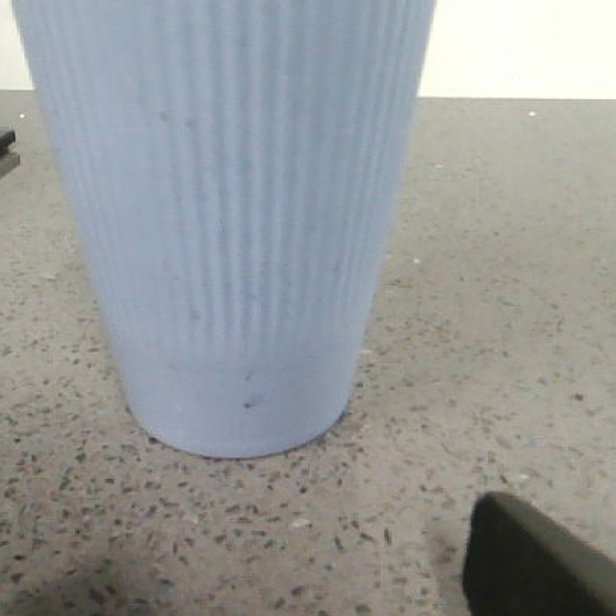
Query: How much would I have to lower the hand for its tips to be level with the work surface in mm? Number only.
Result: 21
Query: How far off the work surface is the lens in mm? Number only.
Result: 111
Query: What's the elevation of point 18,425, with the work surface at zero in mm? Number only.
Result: 0
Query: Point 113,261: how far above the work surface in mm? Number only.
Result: 51
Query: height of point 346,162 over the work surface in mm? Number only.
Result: 71
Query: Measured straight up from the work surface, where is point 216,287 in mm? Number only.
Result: 49
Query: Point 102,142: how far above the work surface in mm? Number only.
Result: 75
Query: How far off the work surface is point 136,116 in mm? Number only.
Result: 80
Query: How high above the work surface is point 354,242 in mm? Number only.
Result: 53
